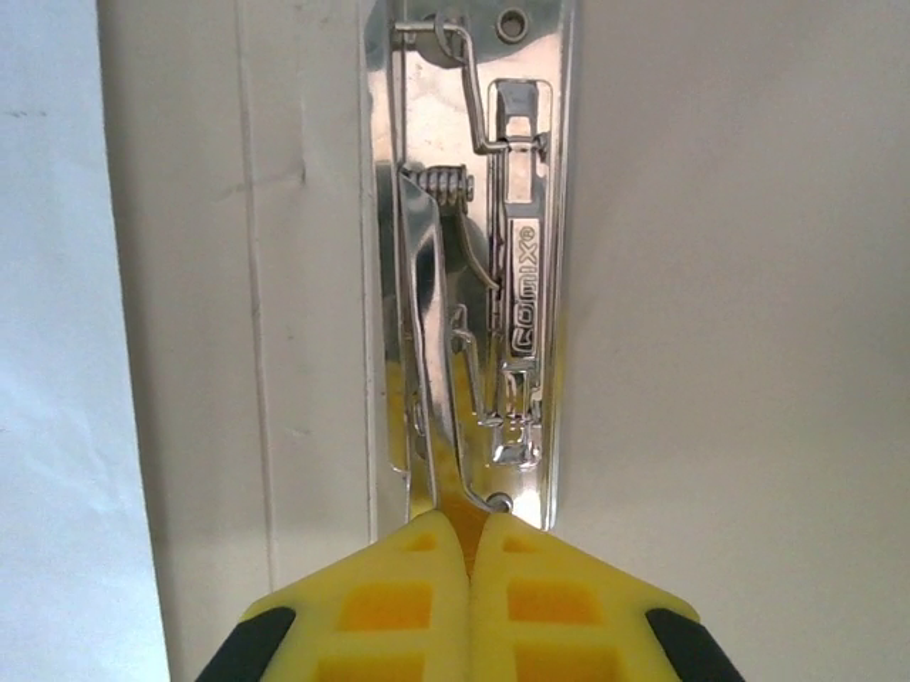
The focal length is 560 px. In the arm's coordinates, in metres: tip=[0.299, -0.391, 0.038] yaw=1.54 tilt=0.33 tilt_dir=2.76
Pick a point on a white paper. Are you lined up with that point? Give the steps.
White paper: pixel (80, 611)
Going straight down, the gripper lands at: (460, 512)
Gap right in the image ≈ -0.073 m
Gap up in the image ≈ -0.018 m
Image right, in the arm's axes = (cos(yaw), sin(yaw)) = (cos(1.54), sin(1.54)) = (0.031, 1.000)
Image up, in the arm's axes = (-sin(yaw), cos(yaw)) = (-1.000, 0.031)
Move = gap right × image right + gap up × image up = -0.073 × (0.031, 1.000) + (-0.018) × (-1.000, 0.031) = (0.016, -0.074) m
Goal = tip + move = (0.299, -0.391) + (0.016, -0.074) = (0.315, -0.465) m
Length of the move = √(0.016² + (-0.074)²) = 0.076 m
Lined up (within 0.02 m)? 0.076 ≥ 0.02, so no
